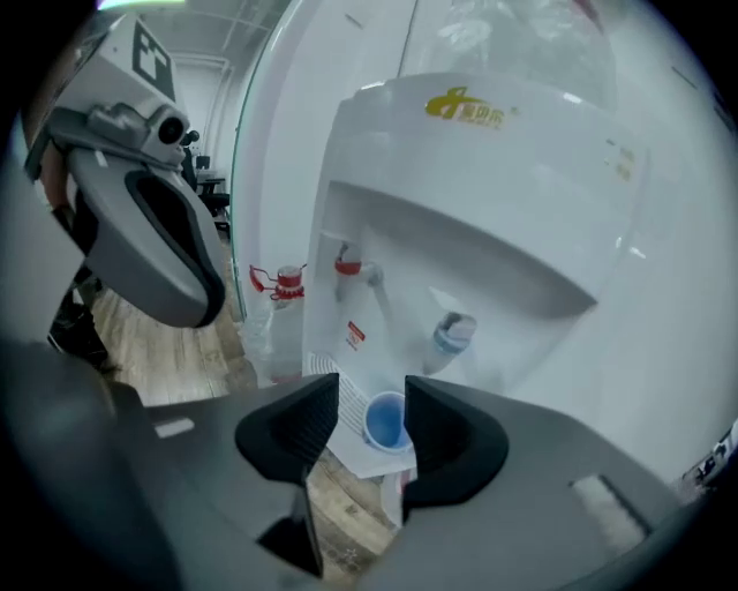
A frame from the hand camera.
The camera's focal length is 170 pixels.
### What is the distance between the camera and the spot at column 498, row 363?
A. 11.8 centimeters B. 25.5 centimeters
A

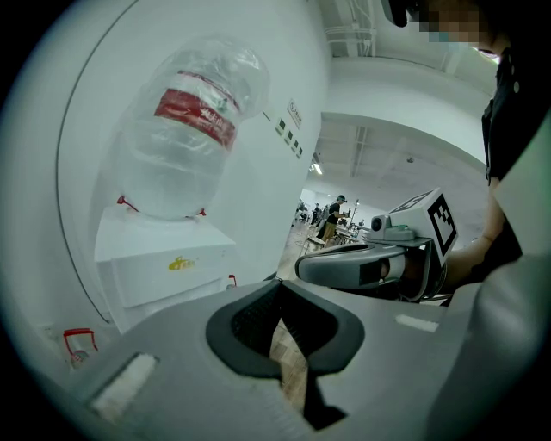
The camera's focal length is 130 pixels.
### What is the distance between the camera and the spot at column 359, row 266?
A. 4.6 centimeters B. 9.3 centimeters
B

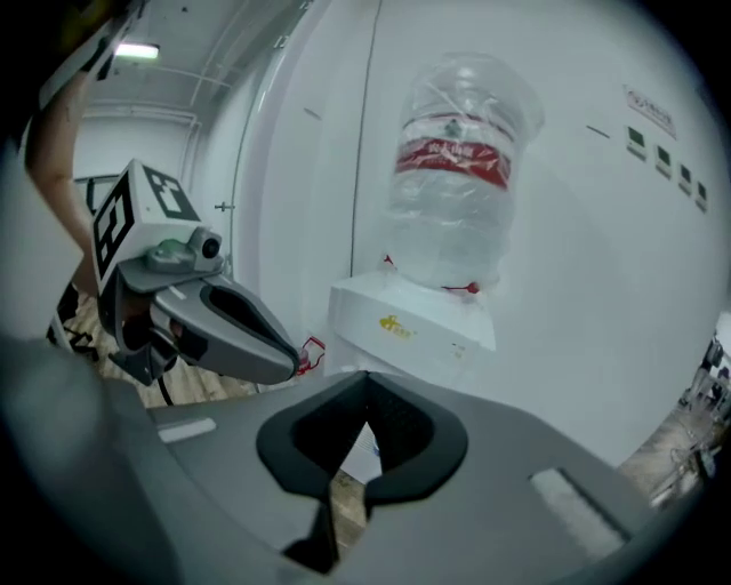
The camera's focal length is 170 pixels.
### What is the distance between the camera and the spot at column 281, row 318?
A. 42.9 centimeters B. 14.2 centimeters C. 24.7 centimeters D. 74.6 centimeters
D

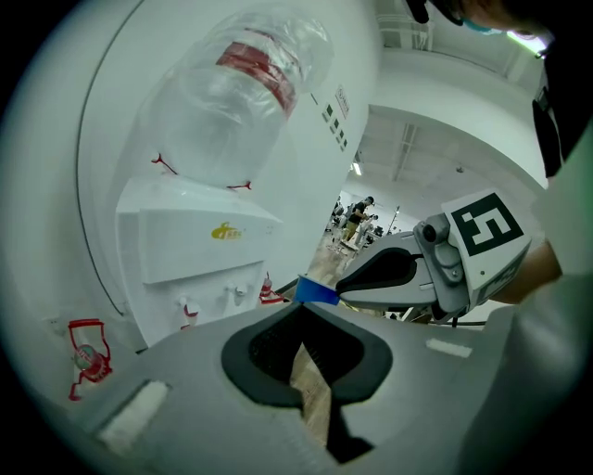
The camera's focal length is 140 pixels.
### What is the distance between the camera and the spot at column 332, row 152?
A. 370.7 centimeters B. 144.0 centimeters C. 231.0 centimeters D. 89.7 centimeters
D

